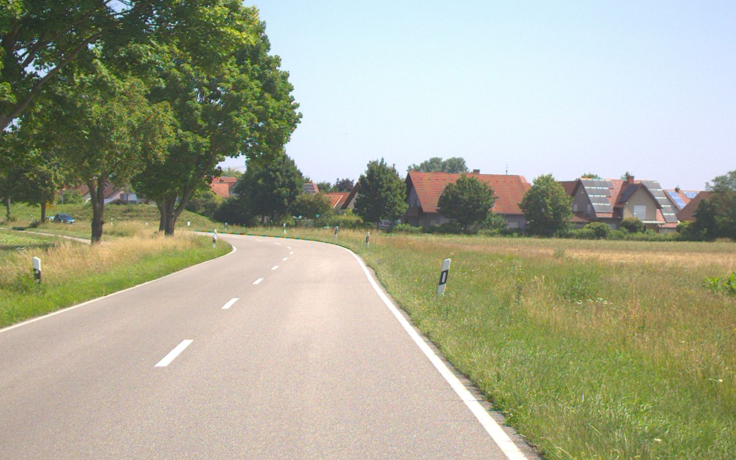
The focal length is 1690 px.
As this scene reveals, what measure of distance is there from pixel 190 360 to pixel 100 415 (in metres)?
5.19

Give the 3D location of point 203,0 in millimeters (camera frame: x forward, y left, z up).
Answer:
(37086, 3616, 5021)

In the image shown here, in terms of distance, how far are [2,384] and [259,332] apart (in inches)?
296

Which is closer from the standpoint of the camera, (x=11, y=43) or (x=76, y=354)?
(x=76, y=354)

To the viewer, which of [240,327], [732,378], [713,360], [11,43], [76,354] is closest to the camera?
[732,378]

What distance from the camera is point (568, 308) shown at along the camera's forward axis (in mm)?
26611

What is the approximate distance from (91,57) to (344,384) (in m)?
22.5

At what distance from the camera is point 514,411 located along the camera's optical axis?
13708 millimetres

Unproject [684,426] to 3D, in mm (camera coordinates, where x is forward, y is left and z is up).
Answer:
(11843, -2219, -1370)

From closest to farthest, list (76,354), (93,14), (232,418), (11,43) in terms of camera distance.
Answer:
(232,418) → (76,354) → (11,43) → (93,14)

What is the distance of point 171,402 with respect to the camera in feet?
46.8

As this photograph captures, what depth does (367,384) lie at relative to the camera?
1592 centimetres

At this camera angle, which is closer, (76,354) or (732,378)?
(732,378)

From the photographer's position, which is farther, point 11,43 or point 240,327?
point 11,43

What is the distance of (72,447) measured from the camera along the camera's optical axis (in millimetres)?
11309

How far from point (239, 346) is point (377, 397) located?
18.4 ft

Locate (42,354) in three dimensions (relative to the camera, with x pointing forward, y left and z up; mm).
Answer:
(19284, 3736, -1421)

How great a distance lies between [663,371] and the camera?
1597 cm

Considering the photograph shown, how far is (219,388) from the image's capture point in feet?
50.3

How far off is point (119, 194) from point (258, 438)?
5615 centimetres

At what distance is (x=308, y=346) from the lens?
2040 cm

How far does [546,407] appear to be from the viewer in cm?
1244

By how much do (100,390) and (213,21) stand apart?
2185cm
